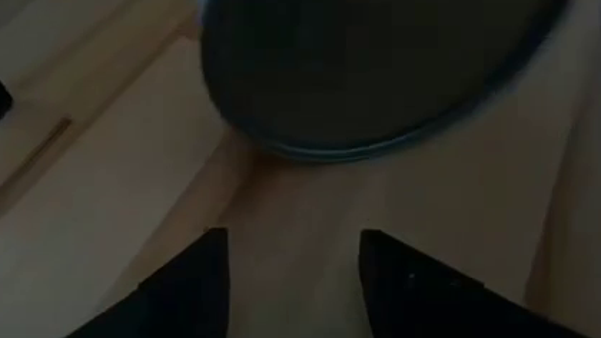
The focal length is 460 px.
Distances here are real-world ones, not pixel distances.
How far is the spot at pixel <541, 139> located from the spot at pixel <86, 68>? 154 millimetres
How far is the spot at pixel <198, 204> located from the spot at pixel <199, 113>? 34 millimetres
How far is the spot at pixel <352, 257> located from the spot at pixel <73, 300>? 74 millimetres
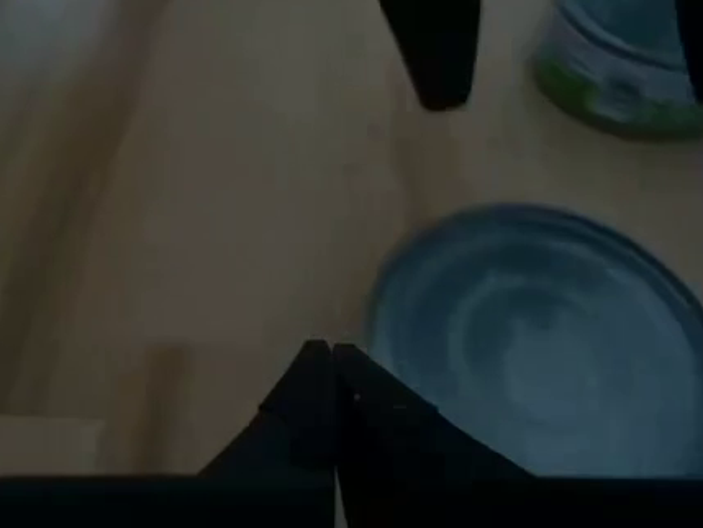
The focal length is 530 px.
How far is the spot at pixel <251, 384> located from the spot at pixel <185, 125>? 116 millimetres
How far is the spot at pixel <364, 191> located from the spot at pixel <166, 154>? 80 millimetres
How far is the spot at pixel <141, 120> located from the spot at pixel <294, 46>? 77 millimetres
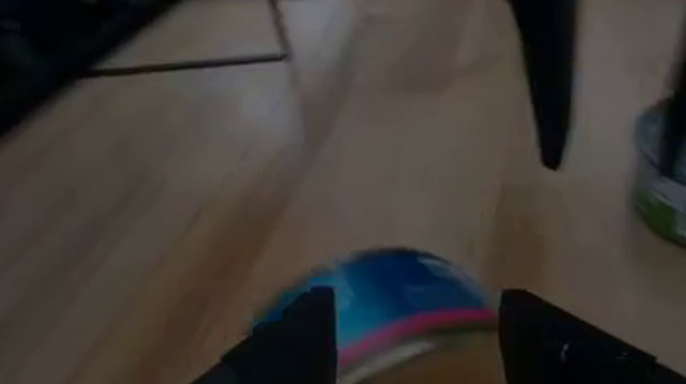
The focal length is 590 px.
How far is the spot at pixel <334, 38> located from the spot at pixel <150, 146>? 181 millimetres
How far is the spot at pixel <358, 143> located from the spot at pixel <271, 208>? 70 millimetres
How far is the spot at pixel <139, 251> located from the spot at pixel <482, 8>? 338 millimetres
